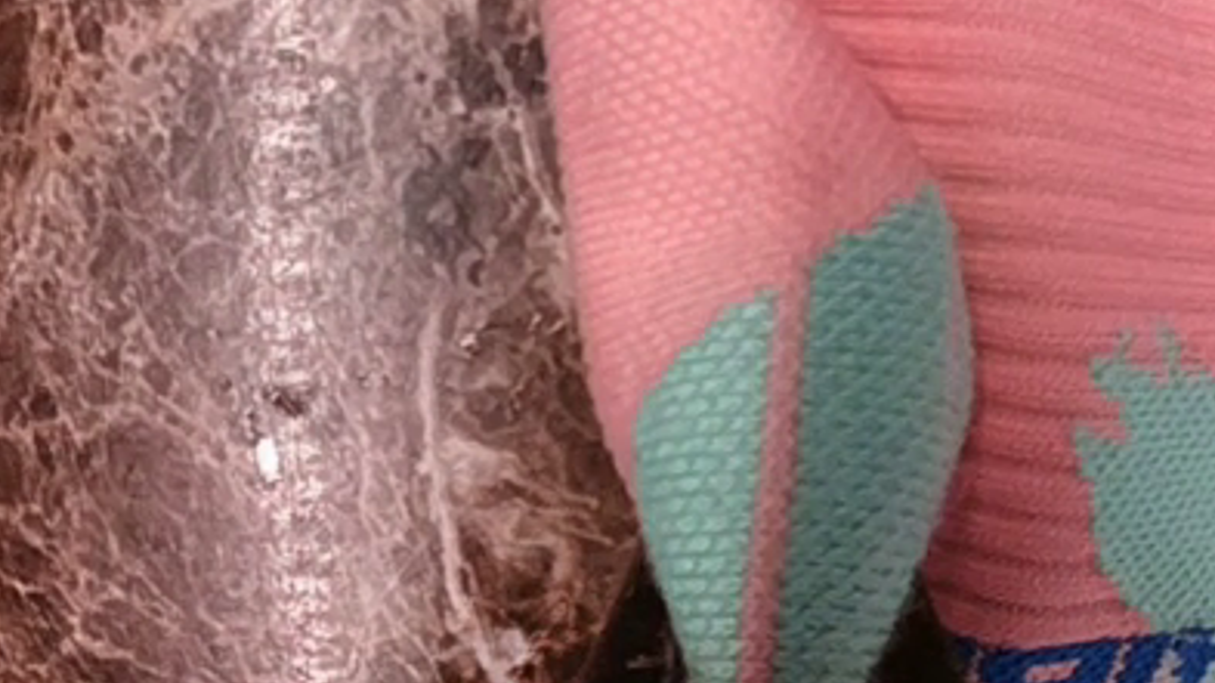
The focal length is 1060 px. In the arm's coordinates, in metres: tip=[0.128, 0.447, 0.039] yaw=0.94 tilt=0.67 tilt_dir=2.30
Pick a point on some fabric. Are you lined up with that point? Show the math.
Fabric: at (1111, 227)
Going straight down, the gripper lands at: (762, 577)
Gap right in the image ≈ 0.033 m
Gap up in the image ≈ 0.028 m
Image right, in the arm's axes = (cos(yaw), sin(yaw)) = (cos(0.94), sin(0.94)) = (0.590, 0.808)
Image up, in the arm's axes = (-sin(yaw), cos(yaw)) = (-0.808, 0.590)
Move = gap right × image right + gap up × image up = 0.033 × (0.590, 0.808) + 0.028 × (-0.808, 0.590) = (-0.003, 0.043) m
Target = tip + move = (0.128, 0.447) + (-0.003, 0.043) = (0.125, 0.490) m
Length of the move = √((-0.003)² + 0.043²) = 0.043 m
Lined up (within 0.02 m)? 0.043 ≥ 0.02, so no
